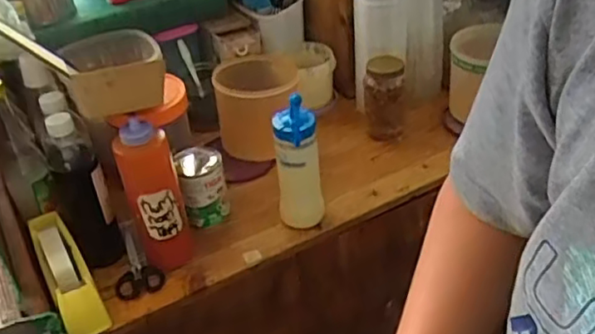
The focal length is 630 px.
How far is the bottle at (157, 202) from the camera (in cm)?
85.6
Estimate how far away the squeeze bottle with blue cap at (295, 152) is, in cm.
89.7
